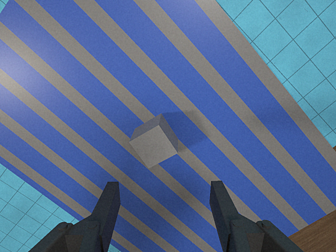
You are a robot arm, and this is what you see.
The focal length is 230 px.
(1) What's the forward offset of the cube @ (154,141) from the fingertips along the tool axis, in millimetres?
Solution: 82 millimetres
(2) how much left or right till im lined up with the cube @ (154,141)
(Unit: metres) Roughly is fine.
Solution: left by 0.01 metres
